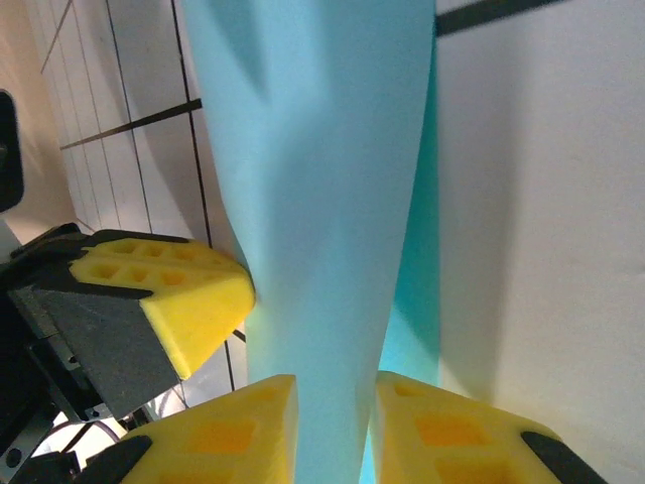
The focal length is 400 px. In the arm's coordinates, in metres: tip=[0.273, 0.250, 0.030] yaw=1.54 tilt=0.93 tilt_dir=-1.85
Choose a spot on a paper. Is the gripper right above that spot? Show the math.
Paper: pixel (312, 151)
Where the gripper would land: (383, 367)
Offset right in the picture ≈ -0.024 m
Offset up in the picture ≈ 0.054 m
Picture right, in the arm's axes = (cos(yaw), sin(yaw)) = (cos(1.54), sin(1.54)) = (0.031, 1.000)
Picture up, in the arm's axes = (-sin(yaw), cos(yaw)) = (-1.000, 0.031)
Move = offset right × picture right + offset up × picture up = -0.024 × (0.031, 1.000) + 0.054 × (-1.000, 0.031) = (-0.055, -0.022) m
New position = tip + move = (0.273, 0.250) + (-0.055, -0.022) = (0.218, 0.228) m
Distance to move = √((-0.055)² + (-0.022)²) = 0.059 m
Lined up (within 0.02 m)? 0.059 ≥ 0.02, so no
